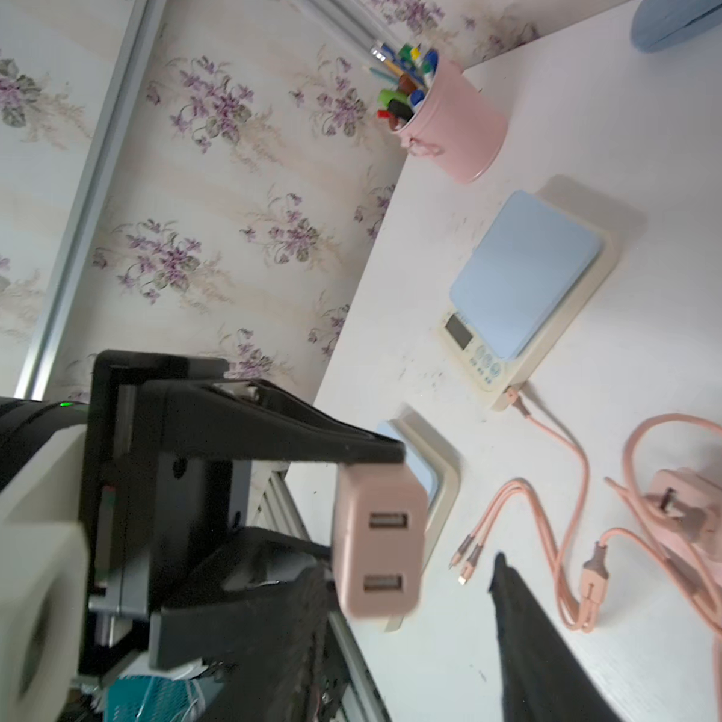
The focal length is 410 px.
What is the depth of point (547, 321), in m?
0.348
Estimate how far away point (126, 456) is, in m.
0.129
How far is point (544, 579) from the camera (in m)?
0.317
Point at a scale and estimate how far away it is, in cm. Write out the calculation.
Position in the image: (539, 264)
Edge pixels: (459, 365), (573, 216)
Span in the image = √((573 - 459)² + (365 - 216)²) = 188 px
Actual span ≈ 16.8 cm
Distance = focal length × actual span / span in the image = 410 × 16.8 / 188 = 36.6 cm
